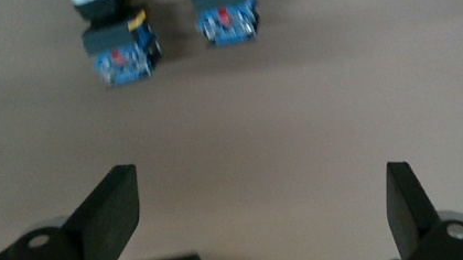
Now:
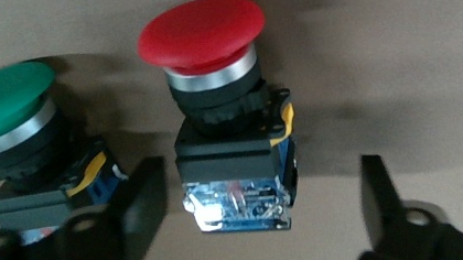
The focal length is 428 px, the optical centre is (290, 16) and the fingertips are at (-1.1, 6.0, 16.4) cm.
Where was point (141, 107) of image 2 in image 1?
out of view
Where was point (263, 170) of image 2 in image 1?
[239, 1]
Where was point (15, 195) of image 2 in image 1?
[98, 29]
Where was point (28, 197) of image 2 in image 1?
[105, 31]
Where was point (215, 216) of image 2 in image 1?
[213, 35]
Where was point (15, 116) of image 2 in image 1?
out of view
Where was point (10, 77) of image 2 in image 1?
out of view
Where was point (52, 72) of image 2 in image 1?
out of view
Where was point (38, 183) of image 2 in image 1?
[110, 22]
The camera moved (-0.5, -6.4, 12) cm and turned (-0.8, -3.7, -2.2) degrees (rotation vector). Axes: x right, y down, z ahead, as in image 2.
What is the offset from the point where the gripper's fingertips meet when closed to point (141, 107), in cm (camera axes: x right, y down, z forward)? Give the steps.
In image 1: out of view, so can't triangulate
Depth by eye: about 16.8 cm
Right of the camera = (x - centre x) * depth / focal length = (141 - 290) * 16.8 / 428 = -5.8 cm
Down from the camera = (y - centre y) * depth / focal length = (107 - 16) * 16.8 / 428 = 3.6 cm
Offset = (right, down, depth) - fingertips = (-5.8, 3.6, 16.8) - (-1.1, 6.0, 16.4) = (-4.7, -2.4, 0.4) cm
Between the fingers? no
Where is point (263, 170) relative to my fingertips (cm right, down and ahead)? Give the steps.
In image 1: (239, 1)
Lens distortion: small
Without the rotation = (239, 1) rotated by (0.8, 3.7, 2.2) degrees = (268, -6)
Disparity in y = -6 - 170 = -176 px
Pixels from centre = -6 - 16 = -22 px
Depth = (focal length * move down - pixels from centre * move ahead) / disparity = (428 * (-6.4) - (-22) * 12) / (-176) = (-2739.2 - (-264)) / (-176) = -2475.2 / (-176) = 14.1 cm
Right of the camera = (x - centre x) * depth / focal length = (263 - 290) * 14.1 / 428 = -0.9 cm
Down from the camera = (y - centre y) * depth / focal length = (170 - 16) * 14.1 / 428 = 5.1 cm
Offset = (right, down, depth) - fingertips = (-0.9, 5.1, 14.1) - (-1.1, 6.0, 16.4) = (0.2, -0.9, -2.3) cm
Between the fingers? maybe
